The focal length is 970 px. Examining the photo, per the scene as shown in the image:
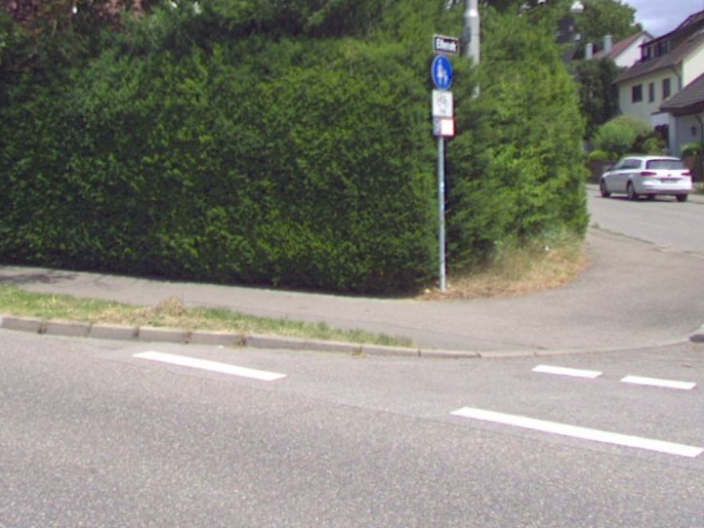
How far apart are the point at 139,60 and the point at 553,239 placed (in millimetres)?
6476

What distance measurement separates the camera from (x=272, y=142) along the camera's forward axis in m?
12.4

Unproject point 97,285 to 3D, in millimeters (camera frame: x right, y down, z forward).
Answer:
(-3399, 291, 12814)

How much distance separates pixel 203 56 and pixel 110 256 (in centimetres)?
328

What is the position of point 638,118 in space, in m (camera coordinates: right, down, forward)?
(15.23, -7.69, 54.21)

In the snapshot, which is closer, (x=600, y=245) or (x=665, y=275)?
(x=665, y=275)

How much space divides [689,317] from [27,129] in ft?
33.2

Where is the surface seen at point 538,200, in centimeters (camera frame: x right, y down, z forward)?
(256, -88, 1399)

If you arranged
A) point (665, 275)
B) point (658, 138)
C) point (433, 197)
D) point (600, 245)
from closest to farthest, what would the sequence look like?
point (433, 197)
point (665, 275)
point (600, 245)
point (658, 138)

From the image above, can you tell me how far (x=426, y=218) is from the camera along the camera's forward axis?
11690mm

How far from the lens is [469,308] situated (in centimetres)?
1093

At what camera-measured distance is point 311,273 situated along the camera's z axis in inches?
489

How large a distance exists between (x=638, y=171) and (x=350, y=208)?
23.5 metres

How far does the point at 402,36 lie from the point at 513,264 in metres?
3.21

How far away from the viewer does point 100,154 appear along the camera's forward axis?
46.8 feet

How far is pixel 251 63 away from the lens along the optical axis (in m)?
12.9

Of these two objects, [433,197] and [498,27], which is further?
[498,27]

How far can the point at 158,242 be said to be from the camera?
13.6 metres

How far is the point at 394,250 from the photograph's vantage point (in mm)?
11642

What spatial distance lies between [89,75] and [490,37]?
614cm

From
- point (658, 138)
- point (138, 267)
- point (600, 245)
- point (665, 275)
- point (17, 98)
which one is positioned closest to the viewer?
point (665, 275)

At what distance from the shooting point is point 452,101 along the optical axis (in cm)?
1178

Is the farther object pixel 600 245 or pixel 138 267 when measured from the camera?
pixel 600 245
